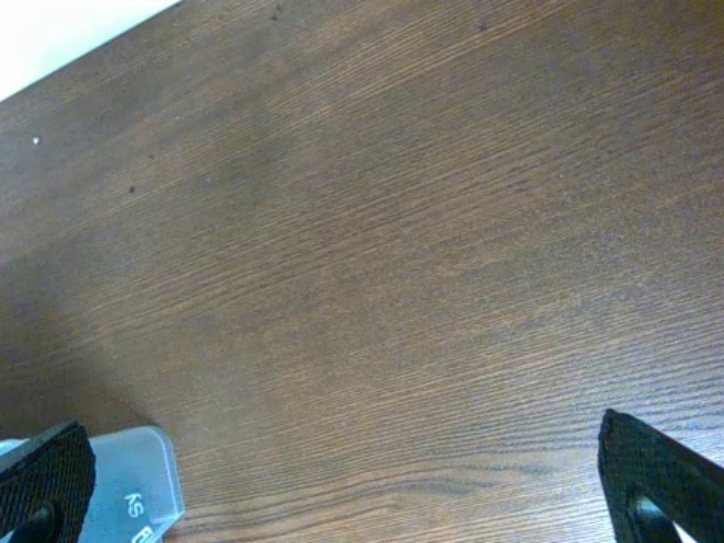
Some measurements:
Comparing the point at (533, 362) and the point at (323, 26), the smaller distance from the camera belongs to the point at (533, 362).
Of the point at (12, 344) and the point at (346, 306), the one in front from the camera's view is the point at (346, 306).
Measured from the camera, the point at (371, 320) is 34.1 cm away.
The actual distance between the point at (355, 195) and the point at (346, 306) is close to 8.0 cm.
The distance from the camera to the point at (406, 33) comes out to 35.4 cm.
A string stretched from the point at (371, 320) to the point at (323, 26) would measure 22.4 cm.
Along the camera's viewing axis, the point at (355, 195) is 35.1 cm out.
